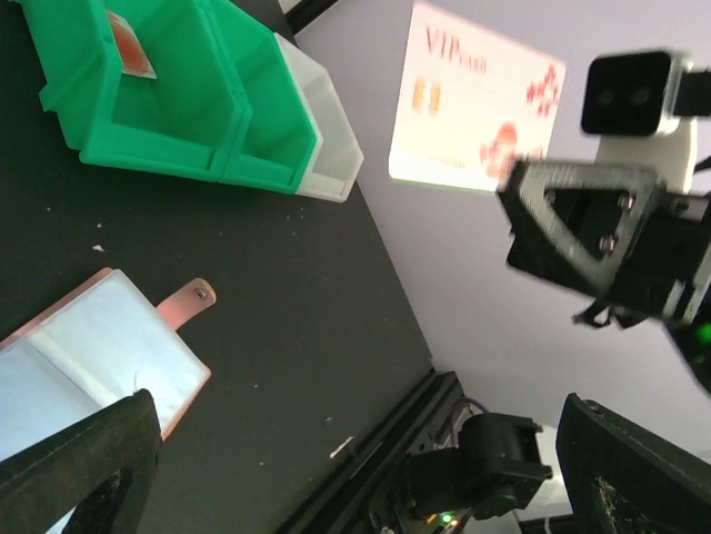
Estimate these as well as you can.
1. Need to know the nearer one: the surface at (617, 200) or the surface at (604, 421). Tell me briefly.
The surface at (604, 421), I think.
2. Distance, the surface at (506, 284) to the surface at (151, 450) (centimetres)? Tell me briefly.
About 69.9 cm.
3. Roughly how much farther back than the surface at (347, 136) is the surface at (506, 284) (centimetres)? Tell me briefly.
Something like 14.3 cm.
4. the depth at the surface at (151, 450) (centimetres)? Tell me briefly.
Approximately 9.2 cm.
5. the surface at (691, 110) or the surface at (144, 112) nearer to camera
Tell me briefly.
The surface at (691, 110), I think.
